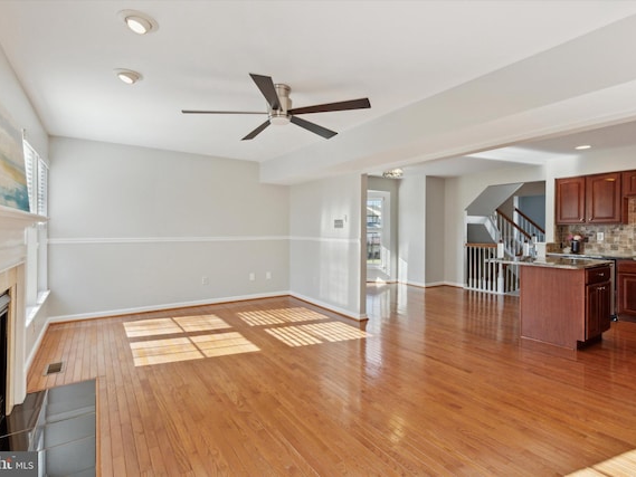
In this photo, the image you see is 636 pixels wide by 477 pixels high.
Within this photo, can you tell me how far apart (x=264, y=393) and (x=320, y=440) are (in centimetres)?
77

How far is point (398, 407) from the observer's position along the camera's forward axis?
2653mm

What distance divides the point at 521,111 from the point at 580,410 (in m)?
2.20

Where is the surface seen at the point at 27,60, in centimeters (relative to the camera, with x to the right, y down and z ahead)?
(-217, -132, 268)

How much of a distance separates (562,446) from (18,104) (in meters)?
4.75

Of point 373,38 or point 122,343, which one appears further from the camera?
point 122,343

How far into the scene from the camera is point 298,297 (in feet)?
21.9

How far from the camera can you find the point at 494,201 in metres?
7.93

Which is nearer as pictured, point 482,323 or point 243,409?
point 243,409

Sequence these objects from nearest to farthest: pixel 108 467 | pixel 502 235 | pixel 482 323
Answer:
1. pixel 108 467
2. pixel 482 323
3. pixel 502 235

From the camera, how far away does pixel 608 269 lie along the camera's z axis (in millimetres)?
4186

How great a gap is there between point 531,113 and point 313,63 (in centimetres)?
163

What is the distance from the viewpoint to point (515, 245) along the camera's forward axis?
794 cm

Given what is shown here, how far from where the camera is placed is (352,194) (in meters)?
5.34

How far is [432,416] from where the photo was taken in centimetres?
252

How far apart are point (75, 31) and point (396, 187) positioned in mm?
7204

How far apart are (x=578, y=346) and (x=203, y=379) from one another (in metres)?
3.87

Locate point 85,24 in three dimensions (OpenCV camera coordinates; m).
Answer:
(-1.42, -1.31, 2.20)

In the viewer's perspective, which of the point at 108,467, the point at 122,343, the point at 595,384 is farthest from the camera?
the point at 122,343

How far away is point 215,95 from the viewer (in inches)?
131

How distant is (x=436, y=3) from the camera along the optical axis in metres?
1.97

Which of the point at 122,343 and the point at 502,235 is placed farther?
the point at 502,235

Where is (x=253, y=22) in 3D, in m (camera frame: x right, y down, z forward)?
(-0.39, -1.30, 2.17)
